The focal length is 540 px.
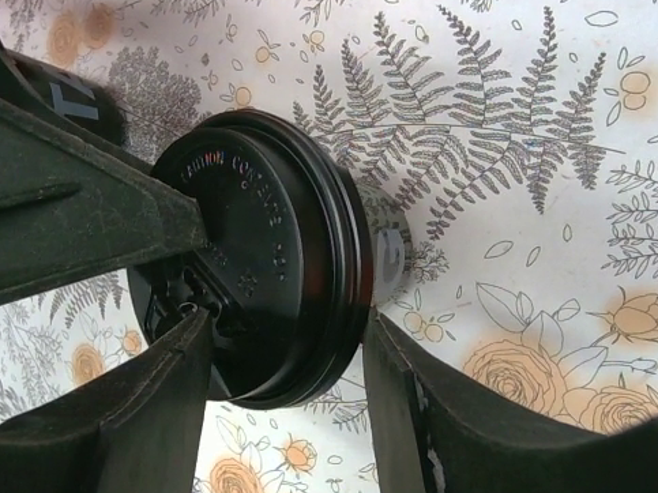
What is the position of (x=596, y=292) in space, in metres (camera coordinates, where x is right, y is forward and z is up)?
(0.099, 0.206, -0.017)

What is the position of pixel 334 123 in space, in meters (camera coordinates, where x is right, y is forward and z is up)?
(0.002, 0.261, 0.060)

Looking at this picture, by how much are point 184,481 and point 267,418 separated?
0.18 m

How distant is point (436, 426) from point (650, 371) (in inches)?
6.21

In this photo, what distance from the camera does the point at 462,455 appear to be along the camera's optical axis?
0.07m

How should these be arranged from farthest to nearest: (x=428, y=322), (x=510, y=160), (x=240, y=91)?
(x=240, y=91) > (x=428, y=322) > (x=510, y=160)

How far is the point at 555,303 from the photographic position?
21.3cm

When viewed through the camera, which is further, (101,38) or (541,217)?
(101,38)

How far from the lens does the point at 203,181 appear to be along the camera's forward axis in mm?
162

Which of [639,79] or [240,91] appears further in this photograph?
[240,91]

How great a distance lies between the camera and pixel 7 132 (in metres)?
0.13

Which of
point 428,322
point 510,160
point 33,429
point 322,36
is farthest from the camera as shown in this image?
point 322,36

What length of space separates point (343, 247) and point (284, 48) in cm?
16.2

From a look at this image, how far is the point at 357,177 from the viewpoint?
0.26 m

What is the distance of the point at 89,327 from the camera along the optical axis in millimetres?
369

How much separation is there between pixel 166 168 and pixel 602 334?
16.9cm

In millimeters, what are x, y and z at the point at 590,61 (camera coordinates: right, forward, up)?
(96, 204, 68)

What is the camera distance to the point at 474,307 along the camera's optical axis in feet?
0.75

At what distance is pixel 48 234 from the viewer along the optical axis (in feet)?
0.45

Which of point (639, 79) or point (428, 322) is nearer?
point (639, 79)

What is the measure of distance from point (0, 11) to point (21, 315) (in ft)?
0.81

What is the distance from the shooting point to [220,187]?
158mm

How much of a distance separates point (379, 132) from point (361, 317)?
0.12m
